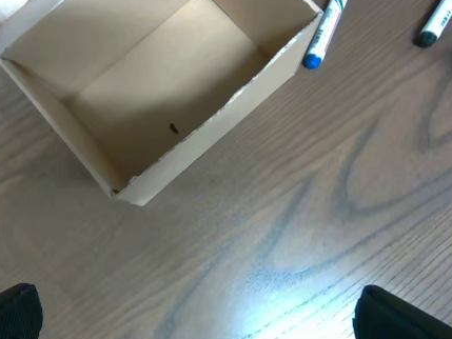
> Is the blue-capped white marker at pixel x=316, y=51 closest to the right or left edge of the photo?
right
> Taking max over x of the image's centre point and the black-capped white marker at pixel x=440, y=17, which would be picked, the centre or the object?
the object
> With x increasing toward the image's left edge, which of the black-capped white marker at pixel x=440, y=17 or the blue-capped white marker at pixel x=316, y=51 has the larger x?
the blue-capped white marker
